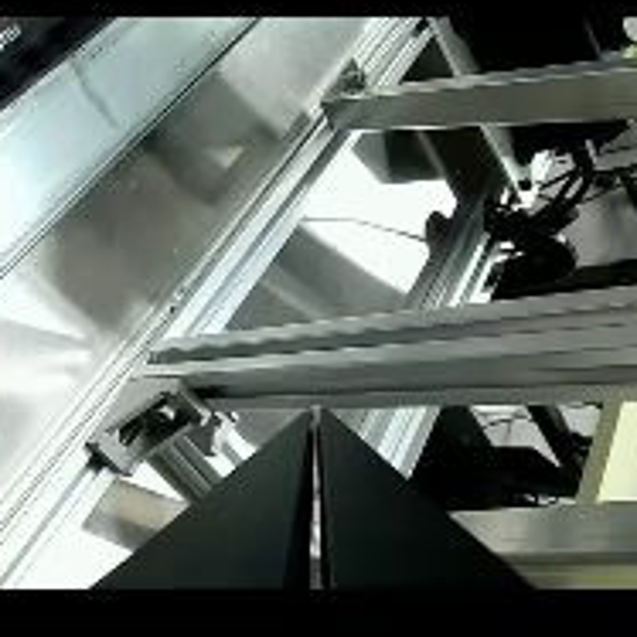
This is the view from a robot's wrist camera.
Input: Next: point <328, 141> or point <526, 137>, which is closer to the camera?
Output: Point <328, 141>, I think.
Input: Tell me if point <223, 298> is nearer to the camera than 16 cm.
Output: No
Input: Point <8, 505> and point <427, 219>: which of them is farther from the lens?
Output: Point <427, 219>, by depth.
